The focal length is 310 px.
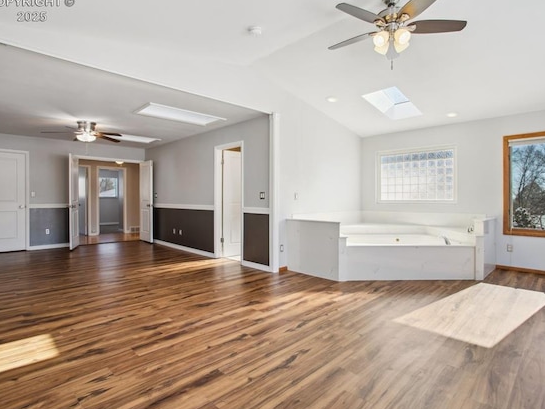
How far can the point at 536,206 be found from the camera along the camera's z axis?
4979 mm

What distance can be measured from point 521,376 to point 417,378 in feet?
2.31

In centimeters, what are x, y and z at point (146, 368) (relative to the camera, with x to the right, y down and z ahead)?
(-87, 113, 216)

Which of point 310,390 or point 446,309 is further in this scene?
point 446,309

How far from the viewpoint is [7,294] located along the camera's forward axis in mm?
3699

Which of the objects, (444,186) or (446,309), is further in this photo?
(444,186)

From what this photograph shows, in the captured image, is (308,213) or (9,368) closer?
(9,368)

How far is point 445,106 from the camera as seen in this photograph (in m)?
4.97

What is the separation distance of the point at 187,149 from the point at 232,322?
469cm

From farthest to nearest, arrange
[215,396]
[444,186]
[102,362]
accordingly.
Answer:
[444,186]
[102,362]
[215,396]

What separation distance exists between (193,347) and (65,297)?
2119 mm

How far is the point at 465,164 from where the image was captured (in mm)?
5568

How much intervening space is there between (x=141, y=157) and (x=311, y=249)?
571 cm

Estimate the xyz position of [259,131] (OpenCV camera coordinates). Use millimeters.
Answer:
(-215, -1193, 5105)

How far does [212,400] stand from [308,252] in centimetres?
313

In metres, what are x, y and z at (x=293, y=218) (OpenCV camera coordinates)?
(0.34, 0.23, 5.10)

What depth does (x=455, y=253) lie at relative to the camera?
4.51 meters

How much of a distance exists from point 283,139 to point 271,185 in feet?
2.54

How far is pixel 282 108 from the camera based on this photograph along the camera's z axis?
497cm

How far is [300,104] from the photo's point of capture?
209 inches

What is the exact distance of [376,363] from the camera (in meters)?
2.24

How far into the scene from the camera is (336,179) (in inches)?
243

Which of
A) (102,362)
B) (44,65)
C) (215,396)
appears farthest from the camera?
(44,65)
